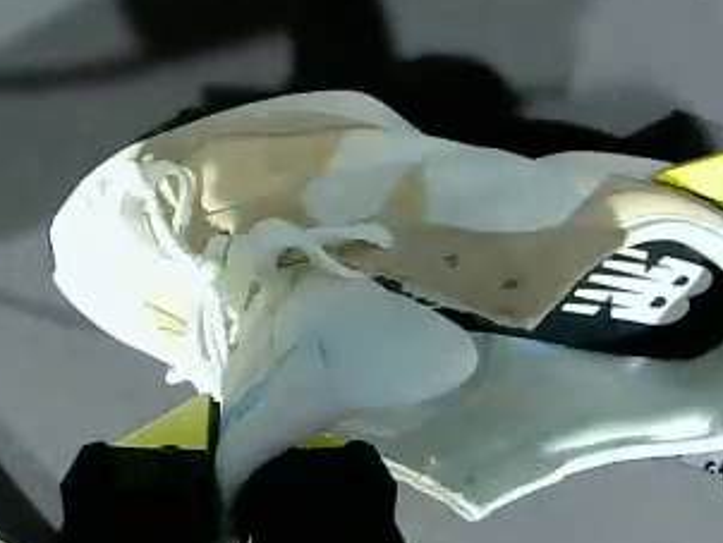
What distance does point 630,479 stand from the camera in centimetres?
25.1

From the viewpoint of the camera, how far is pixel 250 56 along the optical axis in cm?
19.4

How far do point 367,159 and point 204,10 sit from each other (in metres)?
0.11

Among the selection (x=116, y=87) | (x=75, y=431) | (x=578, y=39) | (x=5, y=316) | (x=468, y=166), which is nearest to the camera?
(x=468, y=166)

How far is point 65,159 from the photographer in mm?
218

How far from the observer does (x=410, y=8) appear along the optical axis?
0.18m

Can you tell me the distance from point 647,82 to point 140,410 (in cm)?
30.7

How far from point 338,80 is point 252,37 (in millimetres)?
41

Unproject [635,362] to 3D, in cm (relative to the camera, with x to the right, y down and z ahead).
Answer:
(11.2, 3.8, 18.1)

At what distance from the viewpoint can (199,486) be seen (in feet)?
0.24

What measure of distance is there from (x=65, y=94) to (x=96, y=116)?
22 millimetres

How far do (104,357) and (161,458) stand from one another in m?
0.21

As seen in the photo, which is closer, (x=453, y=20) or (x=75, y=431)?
(x=453, y=20)

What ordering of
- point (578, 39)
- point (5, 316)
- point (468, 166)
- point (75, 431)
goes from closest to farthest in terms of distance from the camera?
point (468, 166)
point (578, 39)
point (5, 316)
point (75, 431)

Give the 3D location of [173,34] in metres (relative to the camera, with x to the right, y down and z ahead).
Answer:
(-0.079, -0.104, 0.193)

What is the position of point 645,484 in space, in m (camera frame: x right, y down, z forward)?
(0.176, 0.129, 0.251)

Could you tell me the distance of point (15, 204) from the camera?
230mm

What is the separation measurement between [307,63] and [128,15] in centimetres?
8.8

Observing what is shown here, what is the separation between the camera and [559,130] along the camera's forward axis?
19.4cm

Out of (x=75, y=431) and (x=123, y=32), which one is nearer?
(x=123, y=32)

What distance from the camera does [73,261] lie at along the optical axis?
0.17 m

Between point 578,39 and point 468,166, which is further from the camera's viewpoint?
point 578,39

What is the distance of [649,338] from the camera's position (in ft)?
0.60
